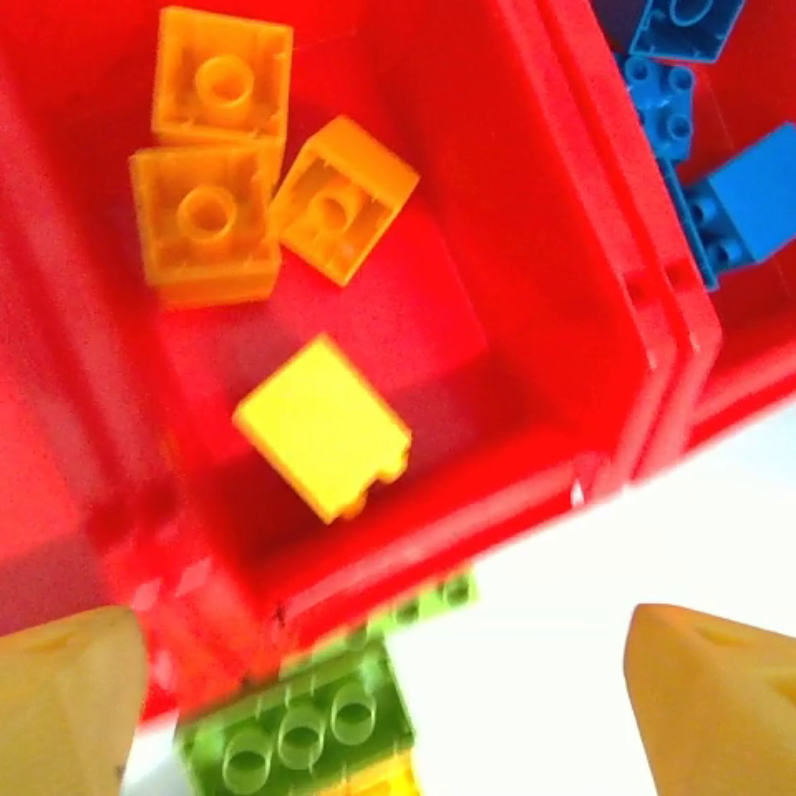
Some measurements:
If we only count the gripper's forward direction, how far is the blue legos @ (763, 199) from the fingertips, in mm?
145 millimetres.

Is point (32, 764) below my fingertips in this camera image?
Yes.

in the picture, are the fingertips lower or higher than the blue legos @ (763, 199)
Lower.

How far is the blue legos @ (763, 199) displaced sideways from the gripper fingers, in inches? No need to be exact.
5 inches to the right.

